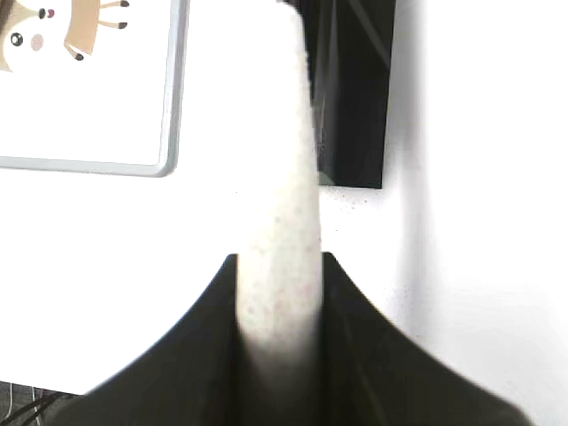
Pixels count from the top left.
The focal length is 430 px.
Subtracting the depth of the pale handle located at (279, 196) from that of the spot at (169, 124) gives 0.206 m.
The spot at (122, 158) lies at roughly 0.302 m from the camera.
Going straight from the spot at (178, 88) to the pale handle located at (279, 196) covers 0.236 m.
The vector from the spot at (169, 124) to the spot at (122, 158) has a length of 0.041 m.
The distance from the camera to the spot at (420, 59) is 0.274 m.
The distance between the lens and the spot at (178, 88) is 0.300 m.
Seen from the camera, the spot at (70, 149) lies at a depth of 0.309 m.
